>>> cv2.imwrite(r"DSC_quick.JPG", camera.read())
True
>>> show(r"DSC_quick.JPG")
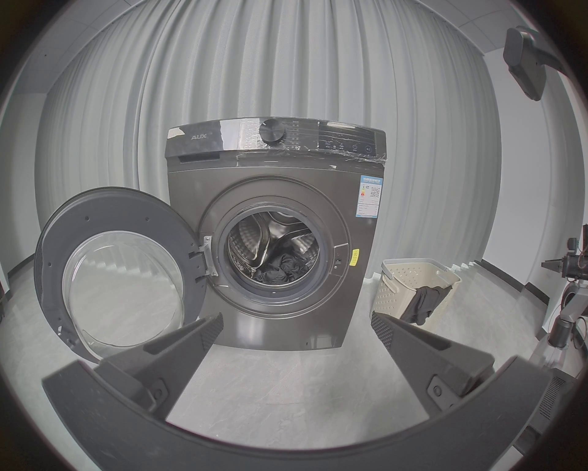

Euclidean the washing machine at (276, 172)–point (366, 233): 30cm
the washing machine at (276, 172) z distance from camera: 37cm
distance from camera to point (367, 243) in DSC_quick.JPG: 44cm
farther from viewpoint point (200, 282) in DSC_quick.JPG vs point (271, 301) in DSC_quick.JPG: point (271, 301) in DSC_quick.JPG
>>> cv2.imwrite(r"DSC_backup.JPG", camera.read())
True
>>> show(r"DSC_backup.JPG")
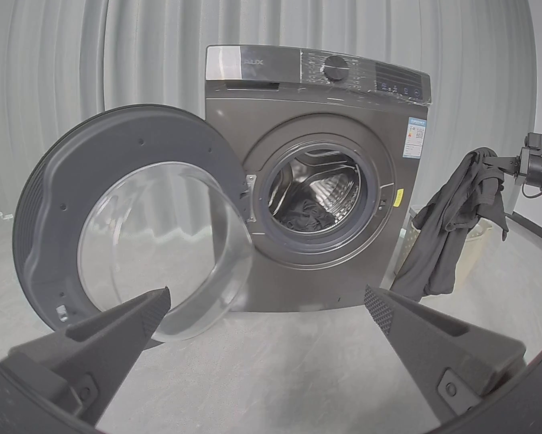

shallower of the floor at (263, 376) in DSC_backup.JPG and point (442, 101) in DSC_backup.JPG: the floor at (263, 376) in DSC_backup.JPG
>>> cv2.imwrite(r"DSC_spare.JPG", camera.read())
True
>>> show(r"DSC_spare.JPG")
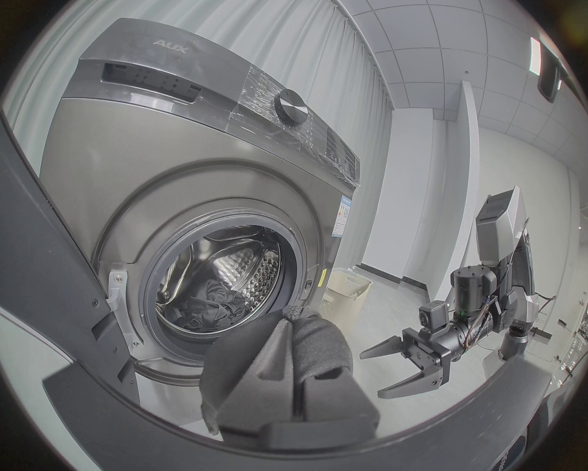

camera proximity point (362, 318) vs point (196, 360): point (196, 360)
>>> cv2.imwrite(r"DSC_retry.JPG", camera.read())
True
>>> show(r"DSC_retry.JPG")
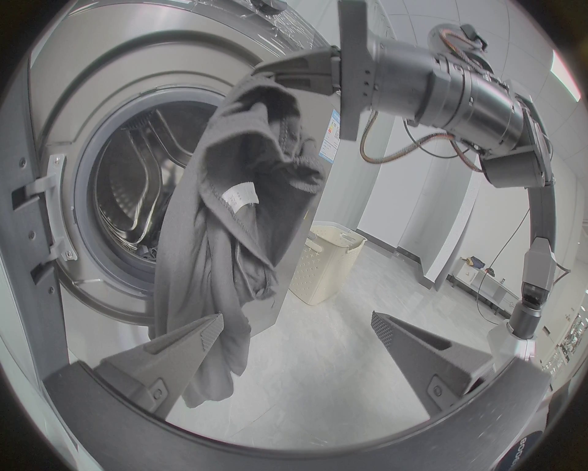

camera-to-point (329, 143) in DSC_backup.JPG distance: 48cm
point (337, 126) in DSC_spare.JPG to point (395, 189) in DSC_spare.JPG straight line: 159cm
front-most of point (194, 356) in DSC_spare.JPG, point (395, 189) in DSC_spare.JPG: point (194, 356) in DSC_spare.JPG
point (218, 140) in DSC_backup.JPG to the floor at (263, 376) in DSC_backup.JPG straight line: 66cm
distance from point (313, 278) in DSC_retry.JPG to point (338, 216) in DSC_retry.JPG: 127cm
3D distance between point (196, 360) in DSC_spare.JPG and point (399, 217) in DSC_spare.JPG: 265cm
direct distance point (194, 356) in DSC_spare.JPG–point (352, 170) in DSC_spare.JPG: 55cm
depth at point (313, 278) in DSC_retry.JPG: 70cm
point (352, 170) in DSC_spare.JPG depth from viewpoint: 39cm
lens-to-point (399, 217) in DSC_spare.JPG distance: 212cm
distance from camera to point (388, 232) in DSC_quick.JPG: 106cm
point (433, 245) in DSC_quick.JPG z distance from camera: 109cm
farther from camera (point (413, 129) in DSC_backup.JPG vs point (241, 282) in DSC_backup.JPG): point (413, 129) in DSC_backup.JPG
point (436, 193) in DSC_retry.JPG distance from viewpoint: 175cm
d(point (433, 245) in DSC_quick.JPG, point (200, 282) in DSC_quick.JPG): 162cm
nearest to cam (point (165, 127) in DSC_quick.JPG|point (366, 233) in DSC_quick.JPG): point (366, 233) in DSC_quick.JPG
